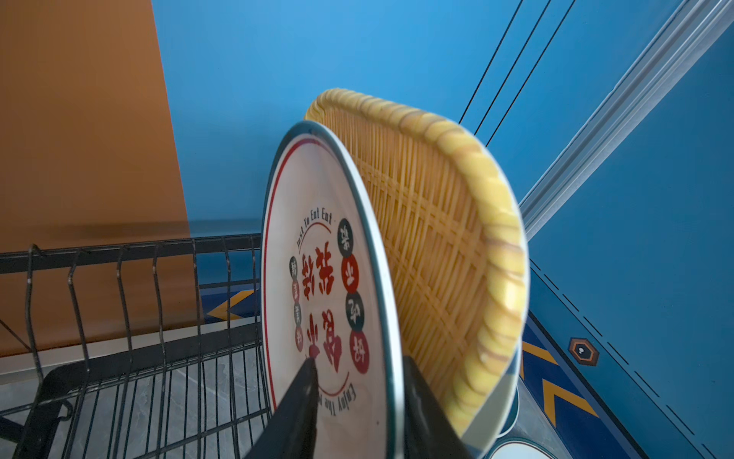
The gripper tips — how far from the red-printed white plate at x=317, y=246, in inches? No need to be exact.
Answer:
Approximately 3 inches.
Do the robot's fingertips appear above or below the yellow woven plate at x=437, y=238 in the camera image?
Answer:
In the camera image, the robot's fingertips are below the yellow woven plate at x=437, y=238.
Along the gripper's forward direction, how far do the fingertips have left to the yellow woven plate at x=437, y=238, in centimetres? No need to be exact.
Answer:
3 centimetres.
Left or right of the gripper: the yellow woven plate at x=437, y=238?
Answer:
I'm going with right.
